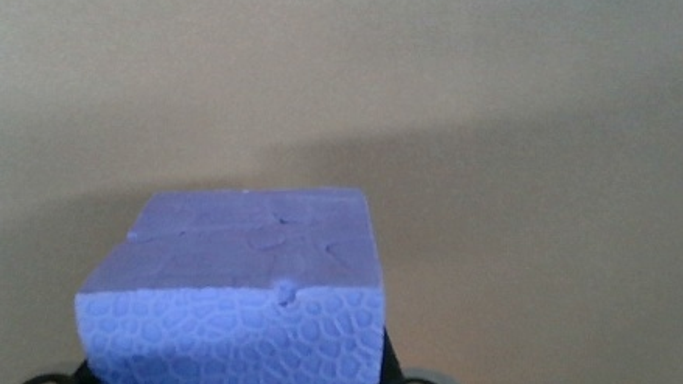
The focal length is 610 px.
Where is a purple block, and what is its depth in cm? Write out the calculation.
Pixel: (232, 317)
Endpoints: (83, 339), (381, 339)
Apparent size = 381 − 83 = 298 px
Actual size ≈ 5.7 cm
Depth = focal length × actual size / apparent size = 610 × 5.7 / 298 = 11.7 cm
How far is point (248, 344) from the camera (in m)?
0.111
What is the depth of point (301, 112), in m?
0.242
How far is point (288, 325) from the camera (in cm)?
10.9
